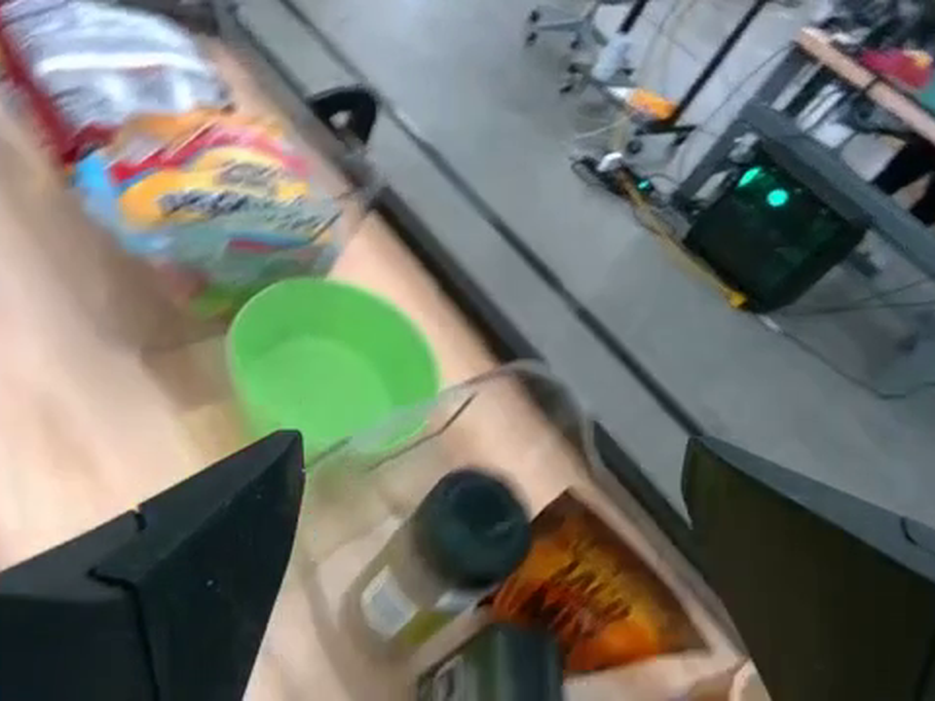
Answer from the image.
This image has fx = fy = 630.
(1) What side-to-side motion aligns the claw with the green bowl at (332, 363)?
(A) left by 3.1 inches
(B) right by 3.1 inches
Solution: (A) left by 3.1 inches
(2) how far do the fingers have to go forward to get to the green bowl
(A) 2.2 inches
(B) 10.9 inches
(C) 3.7 inches
(D) 6.4 inches
Solution: (B) 10.9 inches
